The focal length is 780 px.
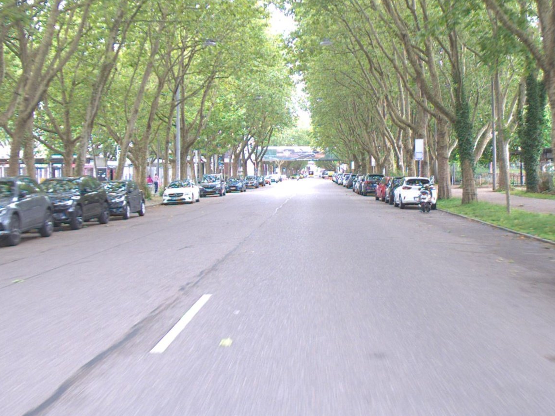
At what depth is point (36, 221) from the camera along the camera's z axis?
20.8m

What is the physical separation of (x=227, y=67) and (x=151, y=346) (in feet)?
191

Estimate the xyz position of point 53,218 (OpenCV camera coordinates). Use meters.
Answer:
(-6.23, 0.26, 22.35)

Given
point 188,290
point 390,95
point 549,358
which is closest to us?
point 549,358

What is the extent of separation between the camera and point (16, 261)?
1513 centimetres

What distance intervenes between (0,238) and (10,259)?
3.19m

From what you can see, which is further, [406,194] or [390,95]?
[390,95]

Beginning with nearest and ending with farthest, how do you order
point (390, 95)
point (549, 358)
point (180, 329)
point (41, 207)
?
point (549, 358) → point (180, 329) → point (41, 207) → point (390, 95)

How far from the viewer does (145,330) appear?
7811 millimetres

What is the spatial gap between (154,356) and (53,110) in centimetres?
6336

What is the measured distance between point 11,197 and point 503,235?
12.7m

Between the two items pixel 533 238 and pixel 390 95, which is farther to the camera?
pixel 390 95

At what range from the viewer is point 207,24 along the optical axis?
4875cm

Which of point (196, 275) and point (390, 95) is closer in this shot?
point (196, 275)

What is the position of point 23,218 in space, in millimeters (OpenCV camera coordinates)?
(-6233, 227, 19760)

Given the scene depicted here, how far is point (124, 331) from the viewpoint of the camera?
7.79 metres

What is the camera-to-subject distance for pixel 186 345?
7062 mm

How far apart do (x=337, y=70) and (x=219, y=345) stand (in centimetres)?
6640

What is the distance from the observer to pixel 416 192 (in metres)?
36.1

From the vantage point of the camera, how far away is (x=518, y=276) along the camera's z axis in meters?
12.1

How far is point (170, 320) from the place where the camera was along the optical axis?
8276mm

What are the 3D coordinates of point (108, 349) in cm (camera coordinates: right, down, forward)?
(-146, 116, 695)

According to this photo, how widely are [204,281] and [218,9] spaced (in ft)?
135
